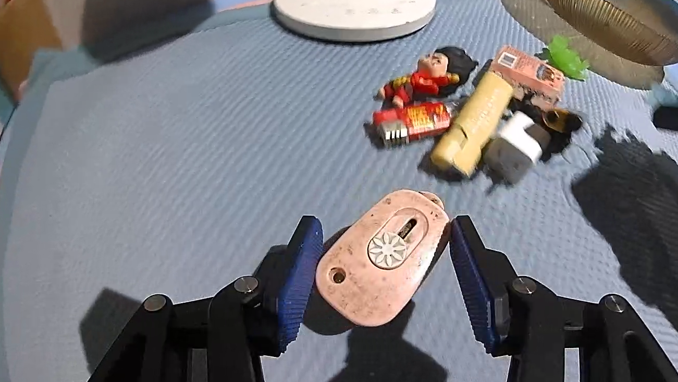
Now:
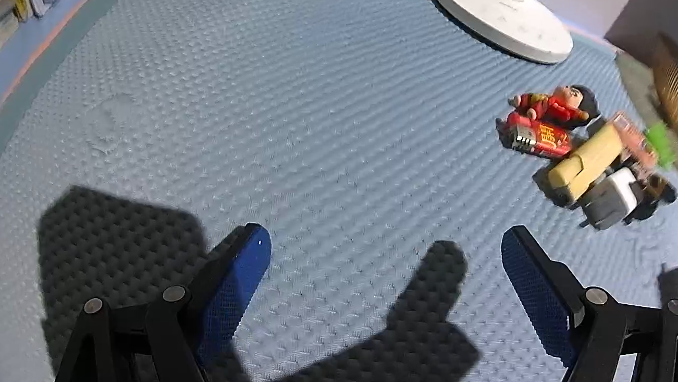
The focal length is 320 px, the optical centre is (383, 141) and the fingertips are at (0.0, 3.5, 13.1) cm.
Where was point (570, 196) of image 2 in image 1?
[460, 172]
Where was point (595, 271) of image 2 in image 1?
[520, 232]
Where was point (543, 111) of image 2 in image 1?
[408, 94]
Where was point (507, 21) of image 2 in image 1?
[356, 11]
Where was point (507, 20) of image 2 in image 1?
[356, 10]
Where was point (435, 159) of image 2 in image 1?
[310, 197]
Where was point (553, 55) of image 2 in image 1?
[414, 22]
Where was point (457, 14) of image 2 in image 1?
[303, 30]
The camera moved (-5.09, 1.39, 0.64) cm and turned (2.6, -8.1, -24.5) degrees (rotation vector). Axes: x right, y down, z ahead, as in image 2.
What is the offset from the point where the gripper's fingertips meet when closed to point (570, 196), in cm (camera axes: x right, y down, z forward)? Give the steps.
Same point in image 1: (460, 172)
Lens distortion: too large to triangulate
Depth: about 15.4 cm
Right of the camera: about 10.4 cm
Down from the camera: about 3.0 cm
Offset = (right, down, depth) - fingertips = (10.4, 3.0, 15.4) - (0.0, 3.5, 13.1) = (10.4, -0.5, 2.3) cm
Would the fingertips close on that exact spot? no
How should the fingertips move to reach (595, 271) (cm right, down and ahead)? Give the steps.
Same point in image 1: (520, 232)
Lens distortion: too large to triangulate
Depth: about 13.7 cm
Right of the camera: about 11.7 cm
Down from the camera: about 7.1 cm
Offset = (right, down, depth) - fingertips = (11.7, 7.1, 13.7) - (0.0, 3.5, 13.1) = (11.7, 3.6, 0.6) cm
Would the fingertips close on that exact spot? no
